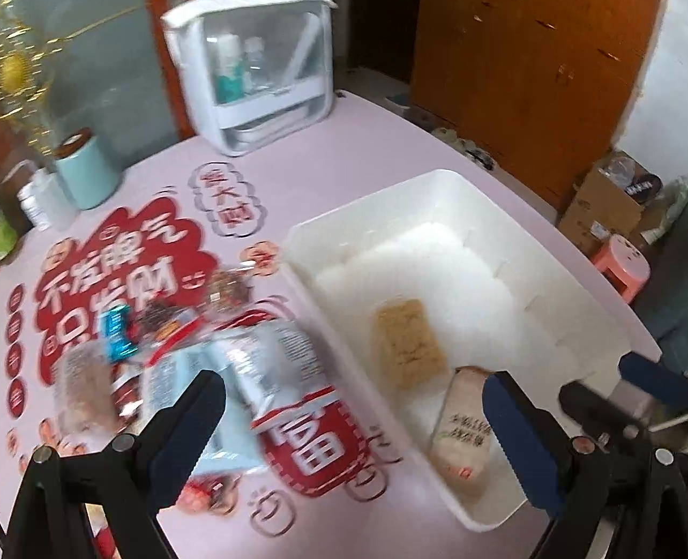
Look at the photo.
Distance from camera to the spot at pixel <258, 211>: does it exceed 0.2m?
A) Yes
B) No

A

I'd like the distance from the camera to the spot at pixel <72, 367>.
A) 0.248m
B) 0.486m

A

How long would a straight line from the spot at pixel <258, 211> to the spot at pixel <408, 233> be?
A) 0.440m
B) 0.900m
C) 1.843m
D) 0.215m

D

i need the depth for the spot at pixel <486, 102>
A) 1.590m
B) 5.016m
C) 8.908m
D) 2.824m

A

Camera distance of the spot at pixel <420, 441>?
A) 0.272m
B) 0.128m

A

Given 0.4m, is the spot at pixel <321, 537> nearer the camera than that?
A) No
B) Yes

B

